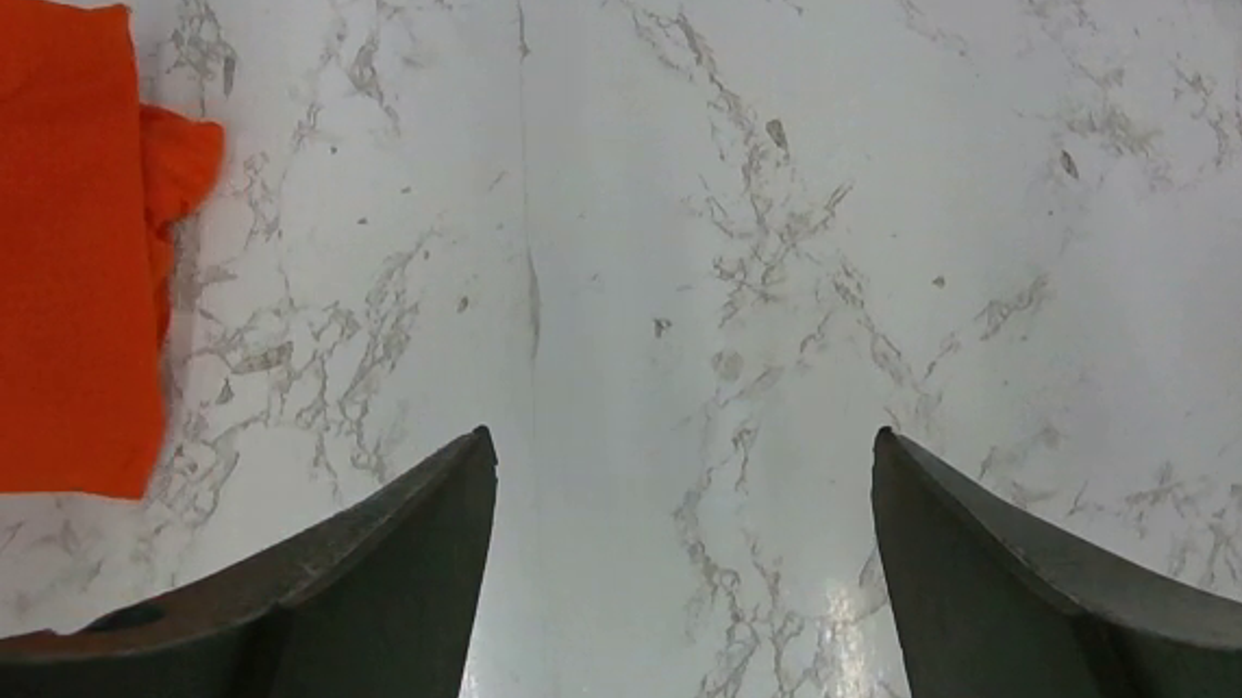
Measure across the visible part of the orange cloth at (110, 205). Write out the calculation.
True size ≈ 20.2 cm
Endpoints: (110, 7), (110, 494)
Size in pixels = 494 − 7 = 487 px
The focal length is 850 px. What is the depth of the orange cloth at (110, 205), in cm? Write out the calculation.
Distance = focal length × true size / size in pixels = 850 × 20.2 / 487 = 35.3 cm
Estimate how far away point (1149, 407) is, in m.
0.347
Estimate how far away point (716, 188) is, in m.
0.370
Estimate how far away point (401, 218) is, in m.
0.369
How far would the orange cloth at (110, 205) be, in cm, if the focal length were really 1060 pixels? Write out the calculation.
Distance = focal length × true size / size in pixels = 1060 × 20.2 / 487 = 44.0 cm
